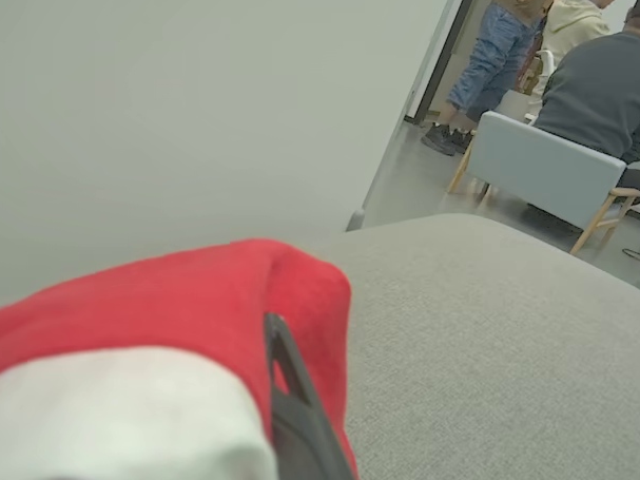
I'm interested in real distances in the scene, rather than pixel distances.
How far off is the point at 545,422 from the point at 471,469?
108 mm

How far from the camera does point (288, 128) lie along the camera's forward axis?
86.2cm

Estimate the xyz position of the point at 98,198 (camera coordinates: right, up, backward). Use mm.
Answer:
(-284, 55, -640)

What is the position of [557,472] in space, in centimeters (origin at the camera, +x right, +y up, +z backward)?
(14.9, -14.8, -34.5)

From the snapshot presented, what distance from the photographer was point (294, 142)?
2.926 ft

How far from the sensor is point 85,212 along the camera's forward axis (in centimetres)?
63.6

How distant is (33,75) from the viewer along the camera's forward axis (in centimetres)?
50.8

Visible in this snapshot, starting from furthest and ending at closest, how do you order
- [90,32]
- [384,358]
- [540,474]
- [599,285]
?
[599,285] → [90,32] → [384,358] → [540,474]

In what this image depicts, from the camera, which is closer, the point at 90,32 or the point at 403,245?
the point at 90,32

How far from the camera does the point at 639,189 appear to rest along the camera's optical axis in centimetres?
254.0

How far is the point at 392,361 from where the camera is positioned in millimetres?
394

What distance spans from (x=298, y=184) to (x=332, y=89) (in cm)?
17.0

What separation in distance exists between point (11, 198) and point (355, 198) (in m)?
0.732

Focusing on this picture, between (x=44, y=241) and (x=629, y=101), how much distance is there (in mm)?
2286

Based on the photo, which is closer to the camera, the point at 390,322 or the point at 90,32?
the point at 390,322

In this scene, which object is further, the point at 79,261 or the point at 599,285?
the point at 599,285

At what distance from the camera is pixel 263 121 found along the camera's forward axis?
0.810 metres

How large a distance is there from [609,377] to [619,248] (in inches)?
104.57

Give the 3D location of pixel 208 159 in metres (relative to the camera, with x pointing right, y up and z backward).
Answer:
(-0.163, 0.118, -0.759)

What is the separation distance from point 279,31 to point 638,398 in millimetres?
597

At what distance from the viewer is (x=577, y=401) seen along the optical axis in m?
0.440

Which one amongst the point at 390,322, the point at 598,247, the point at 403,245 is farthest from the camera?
the point at 598,247

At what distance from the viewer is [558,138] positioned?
233.7cm
